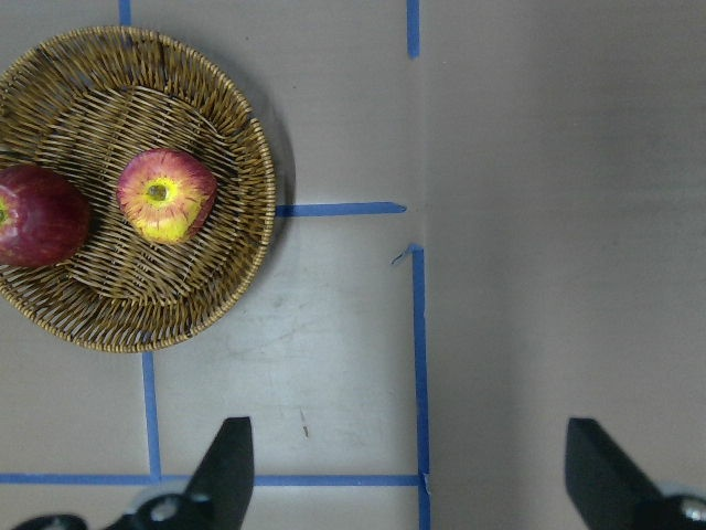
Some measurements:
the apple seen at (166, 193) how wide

0.067 m

